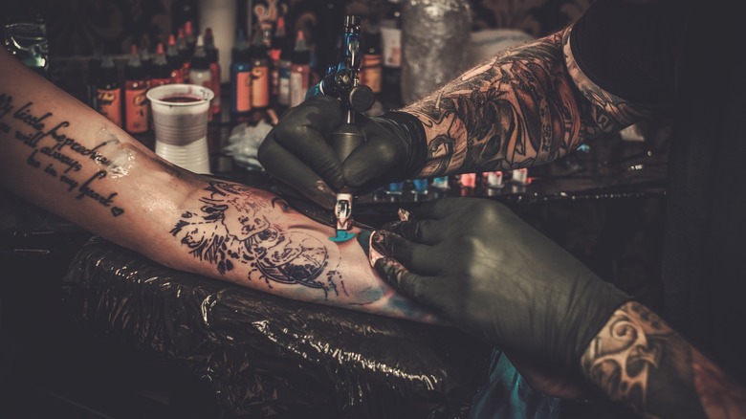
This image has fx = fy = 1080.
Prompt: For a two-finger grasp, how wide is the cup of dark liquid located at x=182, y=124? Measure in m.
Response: 0.055

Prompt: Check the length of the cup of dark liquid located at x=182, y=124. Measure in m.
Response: 0.092

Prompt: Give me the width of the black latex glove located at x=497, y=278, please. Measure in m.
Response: 0.086

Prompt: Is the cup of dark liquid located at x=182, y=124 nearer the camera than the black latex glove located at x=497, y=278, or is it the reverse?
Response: black latex glove

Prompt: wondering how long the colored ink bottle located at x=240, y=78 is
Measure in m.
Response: 0.114

